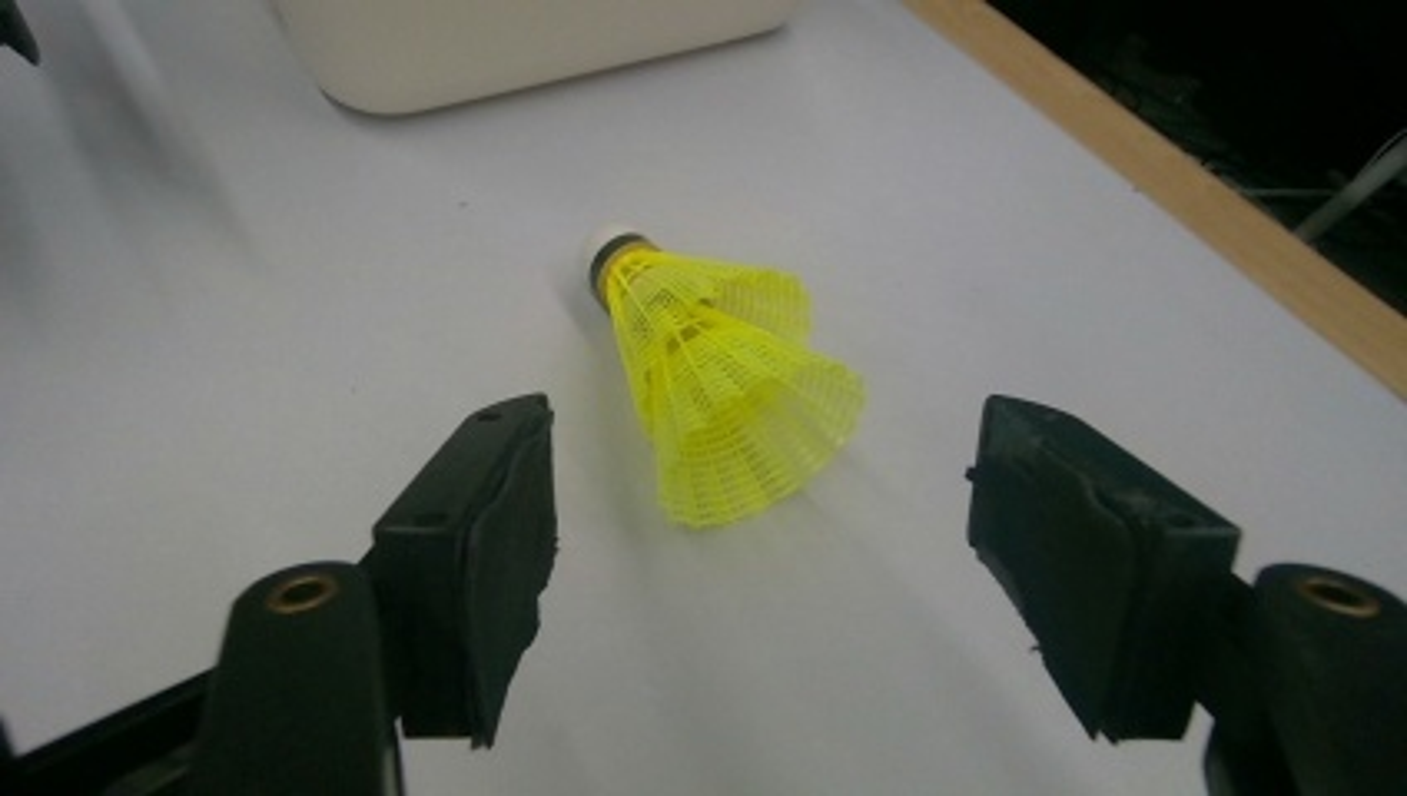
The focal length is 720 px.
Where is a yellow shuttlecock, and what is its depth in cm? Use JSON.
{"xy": [701, 366], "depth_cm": 19.3}
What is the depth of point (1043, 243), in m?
0.323
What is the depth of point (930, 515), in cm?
23.7
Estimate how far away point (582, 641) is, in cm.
19.5
